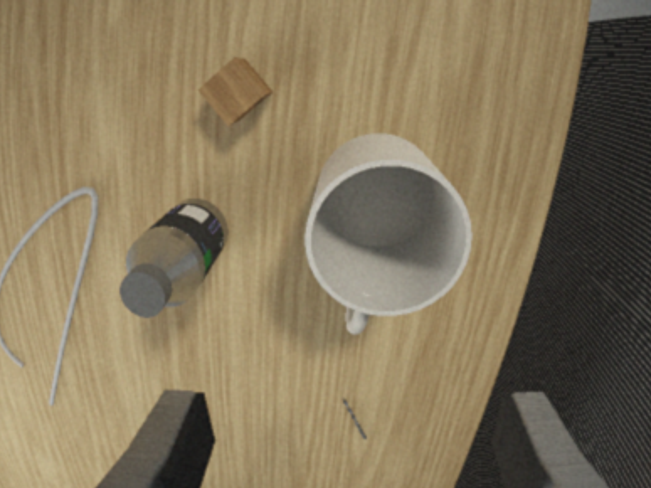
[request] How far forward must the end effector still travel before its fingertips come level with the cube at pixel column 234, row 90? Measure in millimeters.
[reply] 218 millimeters
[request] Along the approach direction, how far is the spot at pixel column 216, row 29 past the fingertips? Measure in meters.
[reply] 0.251 meters
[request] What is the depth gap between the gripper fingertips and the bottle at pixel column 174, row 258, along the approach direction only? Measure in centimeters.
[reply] 16.1 centimeters
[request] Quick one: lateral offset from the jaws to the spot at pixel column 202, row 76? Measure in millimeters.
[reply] left by 111 millimeters
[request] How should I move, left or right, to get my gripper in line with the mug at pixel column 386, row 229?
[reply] right
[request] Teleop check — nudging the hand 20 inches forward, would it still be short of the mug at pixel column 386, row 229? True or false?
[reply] false
